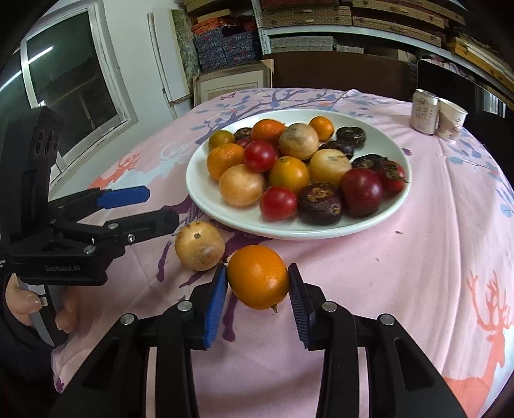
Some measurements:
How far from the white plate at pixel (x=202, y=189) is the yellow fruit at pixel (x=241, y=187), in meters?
0.048 meters

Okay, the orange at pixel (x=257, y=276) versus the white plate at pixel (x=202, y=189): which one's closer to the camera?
the orange

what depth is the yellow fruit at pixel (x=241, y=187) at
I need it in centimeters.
17.7 centimeters

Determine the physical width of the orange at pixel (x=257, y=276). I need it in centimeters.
3.5 centimeters

